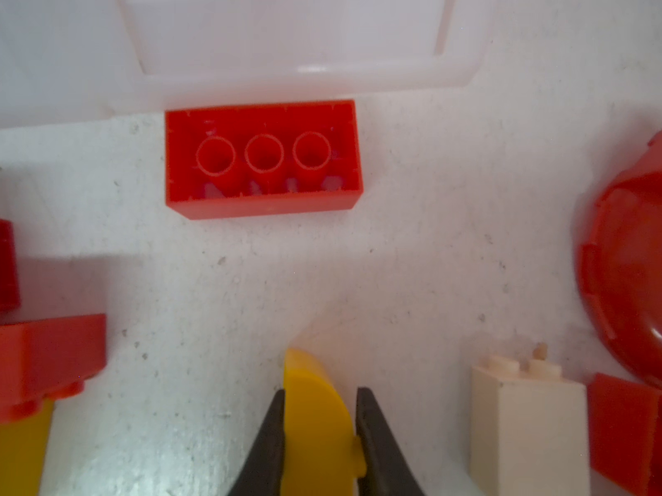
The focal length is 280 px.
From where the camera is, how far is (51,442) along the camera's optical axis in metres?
0.09

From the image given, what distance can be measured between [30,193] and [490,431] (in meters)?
0.19

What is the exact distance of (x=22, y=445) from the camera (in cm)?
8.7

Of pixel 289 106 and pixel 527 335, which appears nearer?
pixel 289 106

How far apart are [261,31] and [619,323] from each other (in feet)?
0.53

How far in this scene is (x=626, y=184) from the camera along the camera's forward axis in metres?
0.12

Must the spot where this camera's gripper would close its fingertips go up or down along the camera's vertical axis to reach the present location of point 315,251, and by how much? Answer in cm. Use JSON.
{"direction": "up", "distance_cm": 4.9}

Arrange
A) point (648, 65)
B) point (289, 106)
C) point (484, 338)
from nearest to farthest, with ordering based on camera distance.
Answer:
point (289, 106), point (484, 338), point (648, 65)

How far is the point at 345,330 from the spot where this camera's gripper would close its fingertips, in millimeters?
27

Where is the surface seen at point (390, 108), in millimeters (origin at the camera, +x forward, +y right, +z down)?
(123, 26, -57)

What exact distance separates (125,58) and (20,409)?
97 millimetres

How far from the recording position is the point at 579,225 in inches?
4.91

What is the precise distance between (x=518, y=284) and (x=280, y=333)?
0.325 feet

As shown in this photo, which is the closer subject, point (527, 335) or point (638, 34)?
point (527, 335)

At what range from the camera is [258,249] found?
0.11 metres

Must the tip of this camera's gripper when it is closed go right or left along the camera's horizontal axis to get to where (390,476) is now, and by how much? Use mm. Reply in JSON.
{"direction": "right", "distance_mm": 19}

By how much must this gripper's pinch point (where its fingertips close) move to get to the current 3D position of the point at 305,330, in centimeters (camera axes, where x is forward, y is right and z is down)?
(1.4, -0.4, -2.0)

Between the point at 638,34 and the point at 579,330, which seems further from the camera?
the point at 638,34

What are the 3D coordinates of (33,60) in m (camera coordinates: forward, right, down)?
(0.072, -0.082, -0.049)

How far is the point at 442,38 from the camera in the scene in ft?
0.29

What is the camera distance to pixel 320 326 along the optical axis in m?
0.11

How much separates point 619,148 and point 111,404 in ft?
0.76

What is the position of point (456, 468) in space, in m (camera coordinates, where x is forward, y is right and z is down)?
(0.107, 0.047, 0.078)

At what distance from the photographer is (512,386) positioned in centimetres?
9.8

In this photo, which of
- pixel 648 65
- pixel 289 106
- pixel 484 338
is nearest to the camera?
pixel 289 106

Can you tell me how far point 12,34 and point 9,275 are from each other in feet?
0.25

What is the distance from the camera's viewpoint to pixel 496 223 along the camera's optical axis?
0.12 metres
